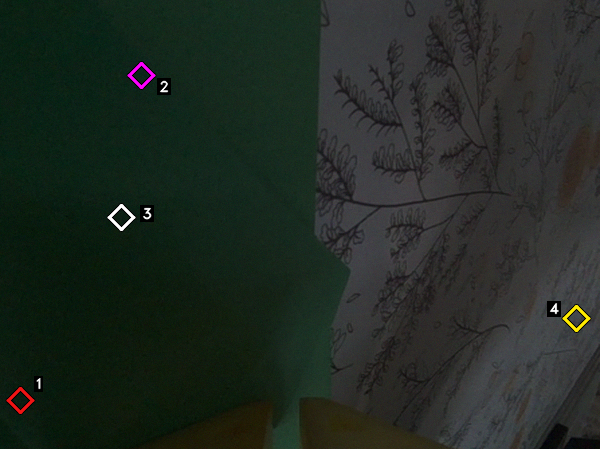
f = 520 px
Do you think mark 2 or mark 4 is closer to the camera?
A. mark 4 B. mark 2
B
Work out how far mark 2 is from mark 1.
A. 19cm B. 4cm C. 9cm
B
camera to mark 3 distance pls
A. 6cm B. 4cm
A
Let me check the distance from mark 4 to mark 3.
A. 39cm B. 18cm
A
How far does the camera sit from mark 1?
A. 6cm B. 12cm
A
